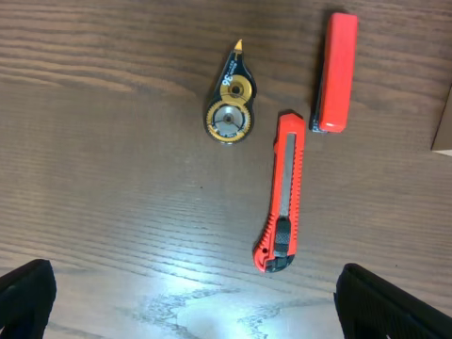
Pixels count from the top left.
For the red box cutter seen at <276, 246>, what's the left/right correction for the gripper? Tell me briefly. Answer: 77 mm to the right, roughly.
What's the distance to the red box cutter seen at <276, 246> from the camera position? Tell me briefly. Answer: Around 282 mm.
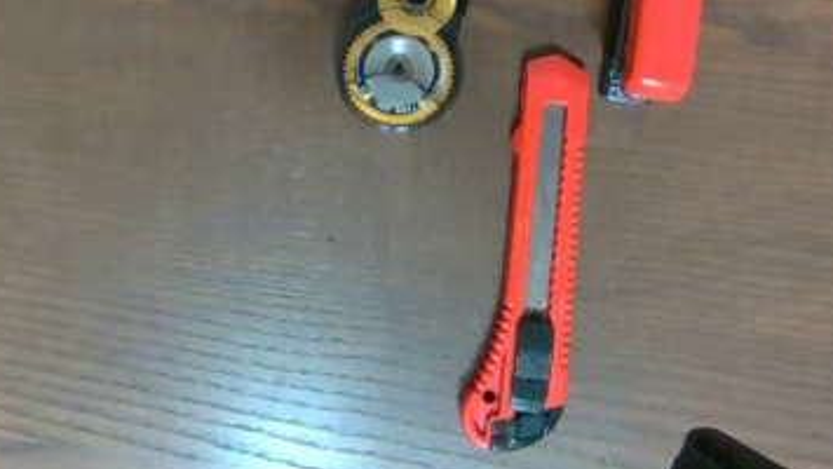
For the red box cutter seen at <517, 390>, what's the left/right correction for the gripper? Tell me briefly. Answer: 77 mm to the right, roughly.
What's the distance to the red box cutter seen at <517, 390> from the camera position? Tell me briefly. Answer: Around 282 mm.
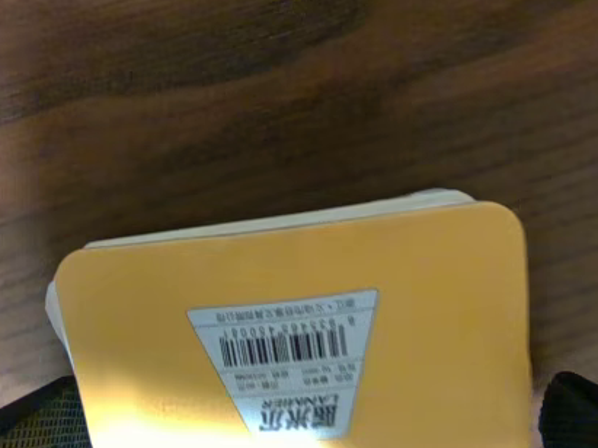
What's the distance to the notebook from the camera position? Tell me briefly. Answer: Around 79 mm.
